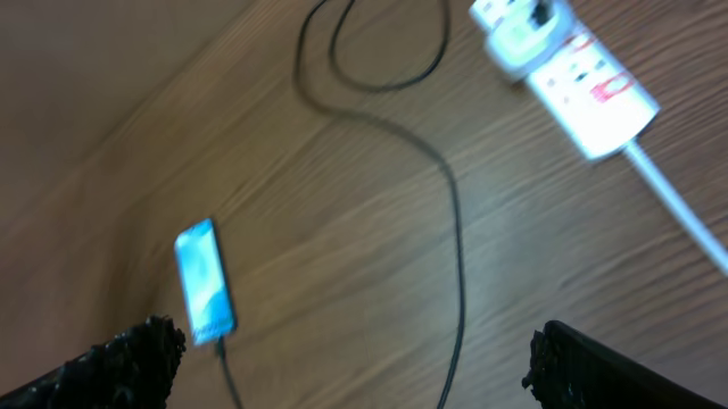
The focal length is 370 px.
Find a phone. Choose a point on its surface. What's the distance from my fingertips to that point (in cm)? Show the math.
Where the fingertips would meet: at (359, 338), depth: about 9.5 cm
Phone: at (211, 312), depth: about 49.3 cm
Forward = object depth - fingertip depth = 49.3 - 9.5 = 39.8 cm
Right of the fingertips: about -20.0 cm
Down from the fingertips: about 11.3 cm
Straight-line distance = sqrt(forward^2 + right^2 + down^2) = sqrt(39.8^2 + (-20.0)^2 + 11.3^2) = 46.0 cm
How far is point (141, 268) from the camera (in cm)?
57.7
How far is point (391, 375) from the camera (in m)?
0.387
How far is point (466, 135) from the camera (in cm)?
39.2
